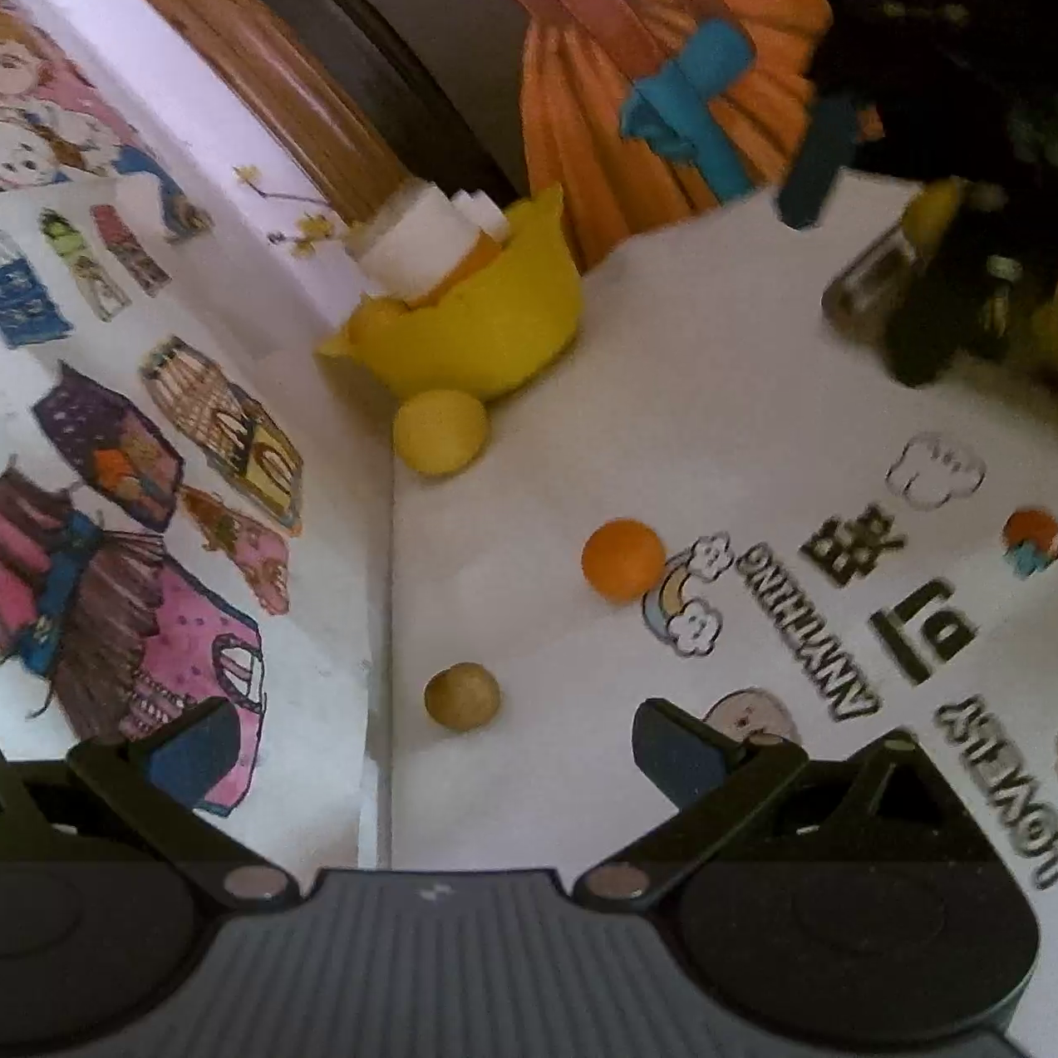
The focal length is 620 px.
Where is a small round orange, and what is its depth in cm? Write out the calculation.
Pixel: (623, 559)
Edges: (592, 590), (652, 530)
Apparent span = sqrt((652 - 592)^2 + (590 - 530)^2) = 85 px
Actual span ≈ 3.4 cm
Depth = focal length * actual span / apparent span = 620 * 3.4 / 85 = 24.8 cm
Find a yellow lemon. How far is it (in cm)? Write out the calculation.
Pixel: (440, 432)
Edges: (391, 434), (489, 434)
Apparent span = 489 - 391 = 98 px
Actual span ≈ 6.3 cm
Depth = focal length * actual span / apparent span = 620 * 6.3 / 98 = 39.9 cm
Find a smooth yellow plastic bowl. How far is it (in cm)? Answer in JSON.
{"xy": [496, 327], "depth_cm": 38.0}
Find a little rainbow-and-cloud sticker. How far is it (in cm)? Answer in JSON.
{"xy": [677, 600], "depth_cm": 22.5}
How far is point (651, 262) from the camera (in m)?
0.46
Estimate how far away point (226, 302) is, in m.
0.34
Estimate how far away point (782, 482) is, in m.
0.23
